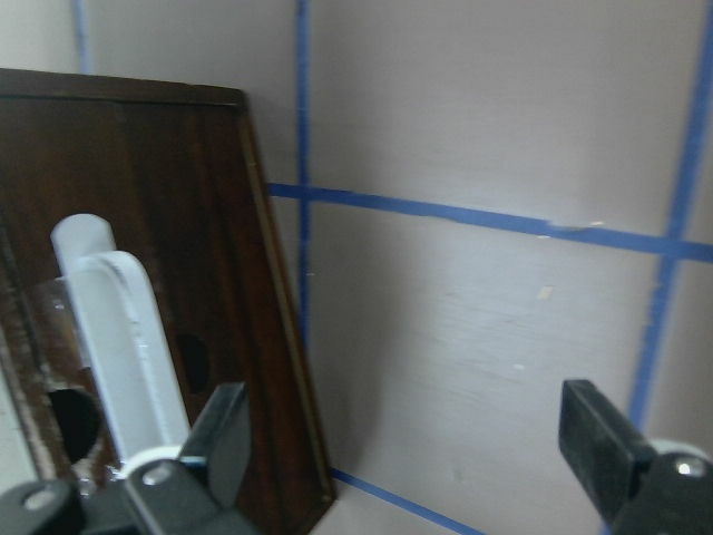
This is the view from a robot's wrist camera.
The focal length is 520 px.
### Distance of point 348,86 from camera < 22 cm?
no

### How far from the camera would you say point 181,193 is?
31.5 cm

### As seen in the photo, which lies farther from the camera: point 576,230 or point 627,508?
point 576,230

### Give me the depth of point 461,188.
31.2 cm

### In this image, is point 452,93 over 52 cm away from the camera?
no

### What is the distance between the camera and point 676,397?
28.2 cm

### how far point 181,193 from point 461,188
16.9 cm

